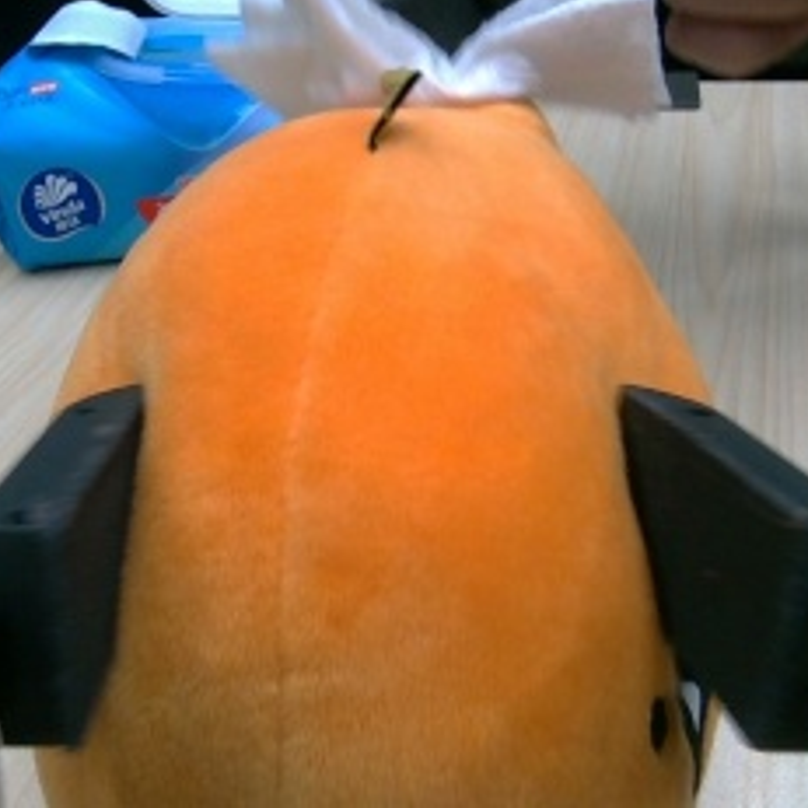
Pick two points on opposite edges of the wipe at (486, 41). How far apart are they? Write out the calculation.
Actual span ≈ 7.9 cm
Edge pixels: (236, 41), (655, 41)
Span in the image = 655 - 236 = 419 px
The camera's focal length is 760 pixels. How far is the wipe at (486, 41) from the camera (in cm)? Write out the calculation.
Depth = focal length × actual span / span in the image = 760 × 7.9 / 419 = 14.3 cm
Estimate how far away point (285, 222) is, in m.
0.092
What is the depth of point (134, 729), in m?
0.073
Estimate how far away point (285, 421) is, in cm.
7.7
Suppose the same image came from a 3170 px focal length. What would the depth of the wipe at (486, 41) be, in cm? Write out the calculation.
Depth = focal length × actual span / span in the image = 3170 × 7.9 / 419 = 59.8 cm
